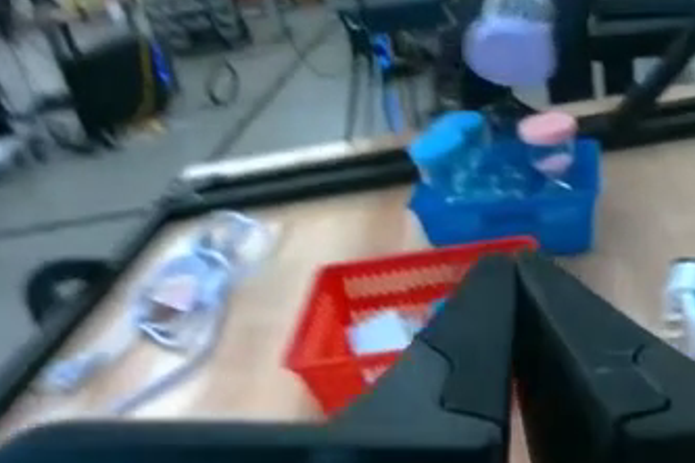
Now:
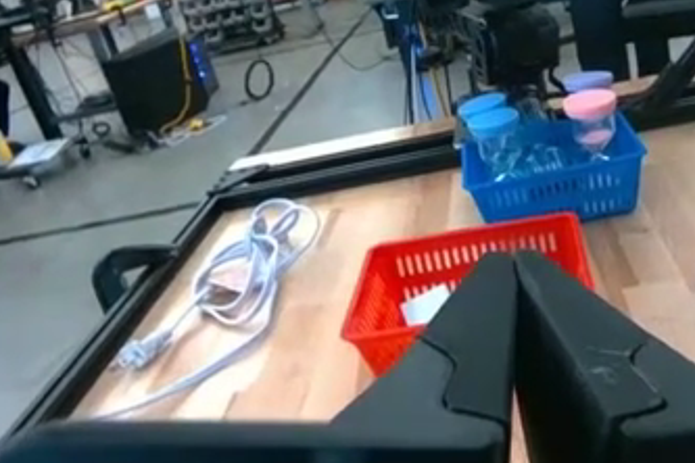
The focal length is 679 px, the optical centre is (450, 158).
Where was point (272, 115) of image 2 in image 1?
[233, 122]
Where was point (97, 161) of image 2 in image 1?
[50, 161]
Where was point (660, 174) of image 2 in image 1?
[622, 197]
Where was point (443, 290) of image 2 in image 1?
[393, 316]
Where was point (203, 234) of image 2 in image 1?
[147, 247]
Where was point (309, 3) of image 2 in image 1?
[277, 8]
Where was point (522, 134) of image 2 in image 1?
[481, 153]
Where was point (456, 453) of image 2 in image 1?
on the gripper
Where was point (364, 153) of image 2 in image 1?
[320, 166]
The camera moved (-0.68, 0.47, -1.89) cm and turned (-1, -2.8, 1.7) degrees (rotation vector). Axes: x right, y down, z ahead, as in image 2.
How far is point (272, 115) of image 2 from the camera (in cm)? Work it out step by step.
In image 1: (233, 122)
Lens distortion: small
Without the rotation = (233, 122) rotated by (1, 2.8, -1.7) degrees = (268, 117)
Shift in x = 268 - 272 = -4 px, too small to triangulate
Depth ≈ 408.8 cm
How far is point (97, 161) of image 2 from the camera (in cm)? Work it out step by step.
In image 1: (50, 161)
Lens distortion: small
Without the rotation = (50, 161) rotated by (1, 2.8, -1.7) degrees = (94, 160)
Shift in x = 94 - 97 = -3 px, too small to triangulate
Depth ≈ 408.5 cm
